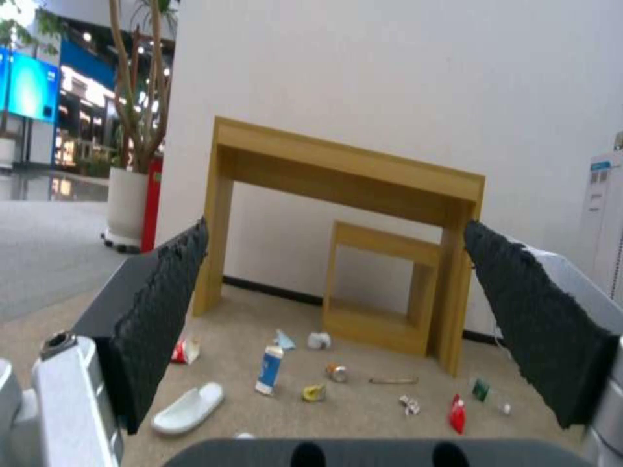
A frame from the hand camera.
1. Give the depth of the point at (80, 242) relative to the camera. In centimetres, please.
Looks like 237.2 cm.
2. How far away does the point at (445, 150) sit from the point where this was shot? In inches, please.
Somewhere near 83.7 in.
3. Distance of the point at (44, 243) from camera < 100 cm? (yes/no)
no
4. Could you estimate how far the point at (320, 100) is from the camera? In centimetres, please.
About 212.5 cm from the camera.
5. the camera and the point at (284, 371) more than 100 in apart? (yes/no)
no
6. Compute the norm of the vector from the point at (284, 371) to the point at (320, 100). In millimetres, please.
Best guess: 1405 mm.
